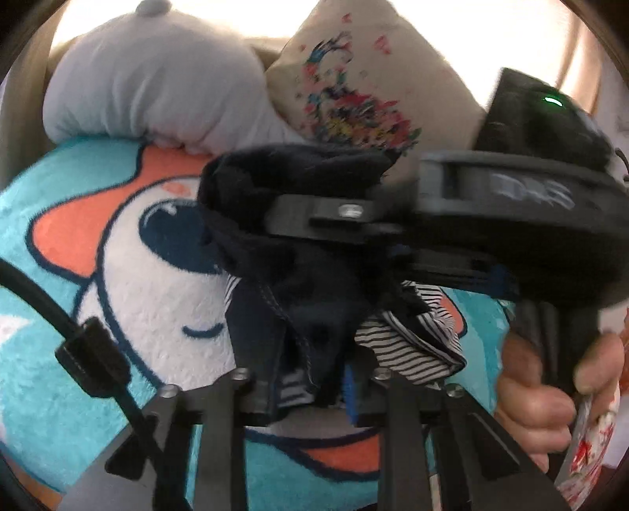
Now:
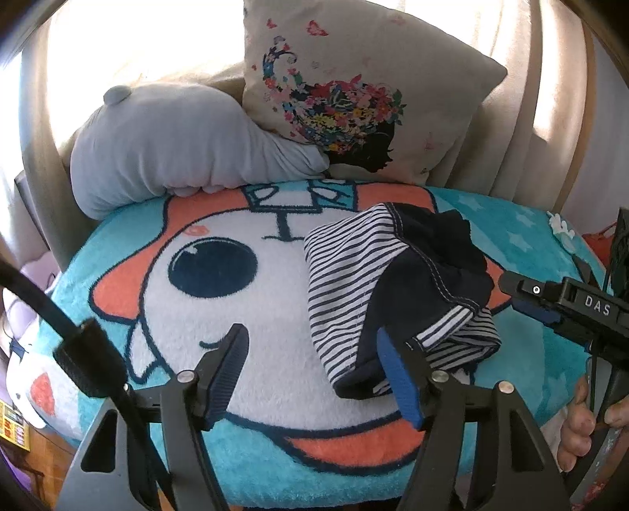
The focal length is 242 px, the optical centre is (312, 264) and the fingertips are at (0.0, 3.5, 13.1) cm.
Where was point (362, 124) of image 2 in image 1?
[374, 143]
